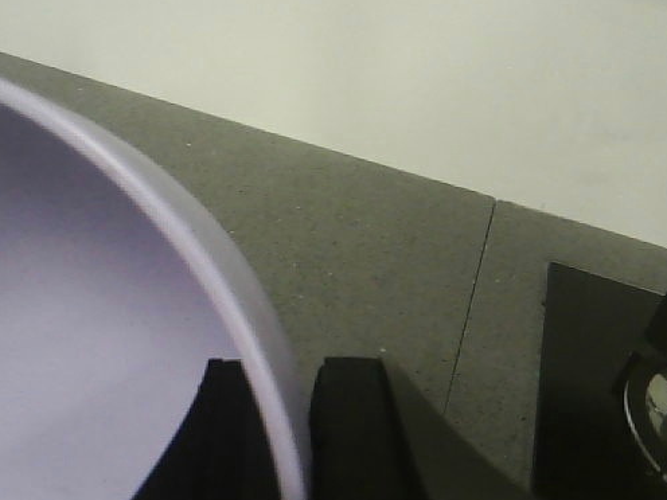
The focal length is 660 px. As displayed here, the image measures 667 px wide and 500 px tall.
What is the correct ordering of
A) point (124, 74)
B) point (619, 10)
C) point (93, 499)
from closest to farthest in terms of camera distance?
point (93, 499), point (619, 10), point (124, 74)

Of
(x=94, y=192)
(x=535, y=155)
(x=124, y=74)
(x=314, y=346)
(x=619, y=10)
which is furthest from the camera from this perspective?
(x=124, y=74)

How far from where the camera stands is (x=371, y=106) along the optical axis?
0.73 meters

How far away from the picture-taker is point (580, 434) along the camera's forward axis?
1.536 feet

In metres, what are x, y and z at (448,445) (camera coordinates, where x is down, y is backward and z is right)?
(0.025, -0.088, 0.015)

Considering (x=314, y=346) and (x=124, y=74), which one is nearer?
(x=314, y=346)

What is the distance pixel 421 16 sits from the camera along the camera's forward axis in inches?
26.24

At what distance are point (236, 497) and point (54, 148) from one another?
0.238 feet

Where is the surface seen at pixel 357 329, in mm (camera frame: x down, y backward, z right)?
(62, -522, 18)

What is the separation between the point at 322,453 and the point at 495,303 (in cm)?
51.2

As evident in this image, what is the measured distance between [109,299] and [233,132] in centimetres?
64.4

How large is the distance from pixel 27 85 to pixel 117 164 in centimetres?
78.0

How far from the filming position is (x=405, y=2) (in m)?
0.66

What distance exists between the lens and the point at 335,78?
2.382 ft

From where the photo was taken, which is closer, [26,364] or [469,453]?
[469,453]

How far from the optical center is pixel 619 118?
2.168ft

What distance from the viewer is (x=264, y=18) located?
716mm

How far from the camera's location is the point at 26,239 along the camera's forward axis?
0.464ft

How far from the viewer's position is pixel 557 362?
0.53 m

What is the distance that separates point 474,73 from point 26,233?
23.79 inches

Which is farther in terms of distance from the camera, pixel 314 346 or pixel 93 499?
pixel 314 346

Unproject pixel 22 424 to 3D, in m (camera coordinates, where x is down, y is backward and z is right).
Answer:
(0.041, -0.155, -0.073)

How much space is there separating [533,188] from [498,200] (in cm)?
3.8
